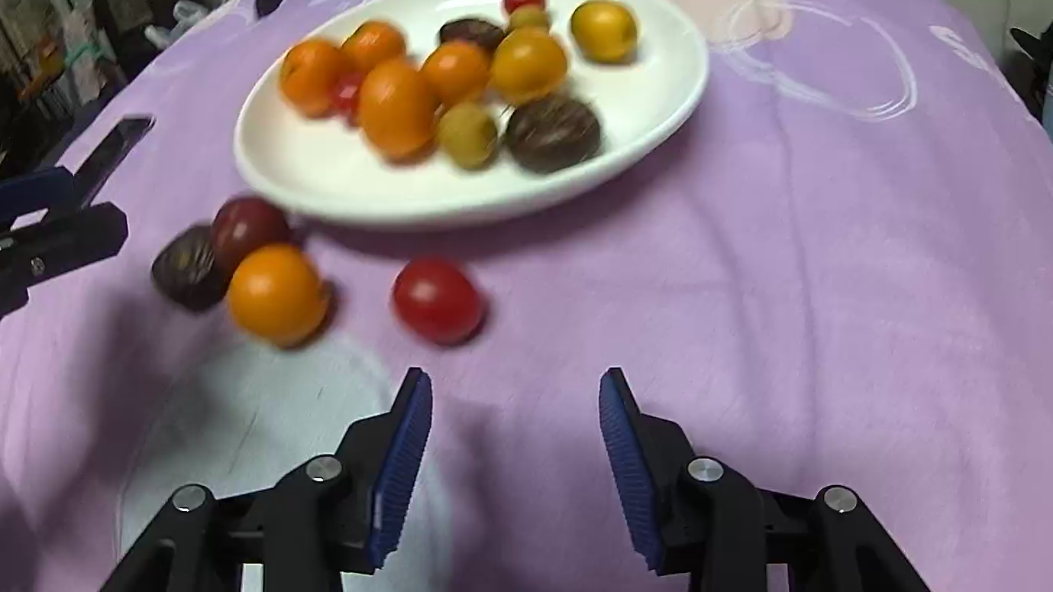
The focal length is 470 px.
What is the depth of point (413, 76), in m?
0.192
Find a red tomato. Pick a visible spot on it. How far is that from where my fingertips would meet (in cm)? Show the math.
Where the fingertips would meet: pixel (521, 391), depth ≈ 12.9 cm
Red tomato: pixel (436, 301), depth ≈ 15.1 cm
Ahead = object depth - fingertip depth = 15.1 - 12.9 = 2.2 cm
Right of the fingertips ≈ -2.7 cm
Down from the fingertips ≈ -2.4 cm
Total distance = sqrt(ahead^2 + right^2 + down^2) = sqrt(2.2^2 + (-2.7)^2 + (-2.4)^2) = 4.2 cm
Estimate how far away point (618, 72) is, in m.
0.243
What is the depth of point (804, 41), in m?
0.250
